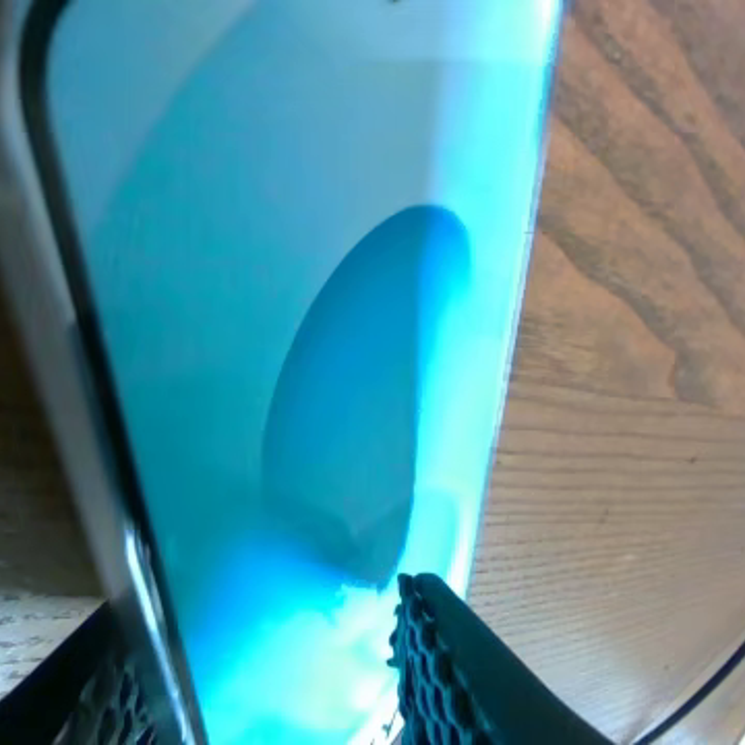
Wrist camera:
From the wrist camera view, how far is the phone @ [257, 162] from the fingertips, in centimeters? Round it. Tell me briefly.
6 centimeters away.

